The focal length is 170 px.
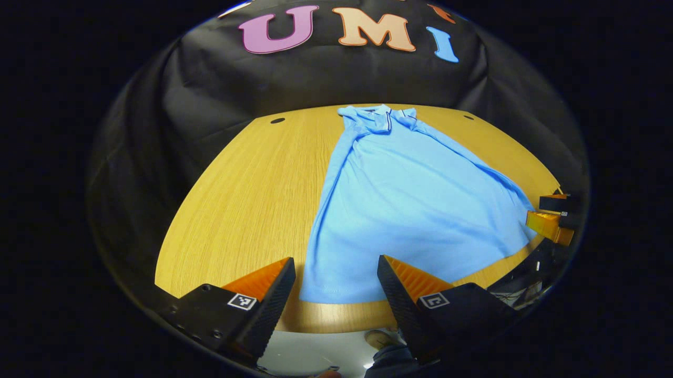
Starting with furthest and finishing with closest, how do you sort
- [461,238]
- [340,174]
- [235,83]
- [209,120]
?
[209,120], [235,83], [340,174], [461,238]

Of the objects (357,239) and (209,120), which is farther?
(209,120)

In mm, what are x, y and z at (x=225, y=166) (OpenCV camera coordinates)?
(-253, -68, 320)

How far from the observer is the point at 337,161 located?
10.70 inches

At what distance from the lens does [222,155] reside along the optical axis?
0.37 m

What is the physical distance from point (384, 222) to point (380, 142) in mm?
206

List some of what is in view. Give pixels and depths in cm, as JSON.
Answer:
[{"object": "tabletop", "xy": [247, 209], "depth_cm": 21.7}]

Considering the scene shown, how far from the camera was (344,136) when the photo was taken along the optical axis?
32.6 centimetres

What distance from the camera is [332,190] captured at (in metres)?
0.23

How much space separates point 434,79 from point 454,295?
86.5cm

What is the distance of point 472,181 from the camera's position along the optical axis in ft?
0.68

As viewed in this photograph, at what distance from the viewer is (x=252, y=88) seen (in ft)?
1.57

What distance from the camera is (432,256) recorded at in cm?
14.5

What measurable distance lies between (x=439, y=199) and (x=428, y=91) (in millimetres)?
699

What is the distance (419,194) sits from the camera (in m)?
0.21

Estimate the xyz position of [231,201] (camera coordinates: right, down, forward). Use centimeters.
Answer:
(-16.8, 1.7, 23.1)

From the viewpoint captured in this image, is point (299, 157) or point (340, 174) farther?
point (299, 157)

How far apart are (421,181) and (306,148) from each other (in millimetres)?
233
